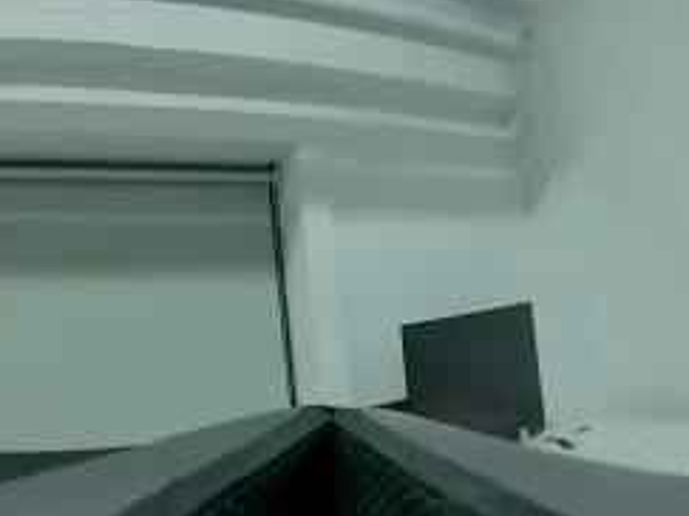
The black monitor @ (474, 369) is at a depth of 104.8 centimeters.
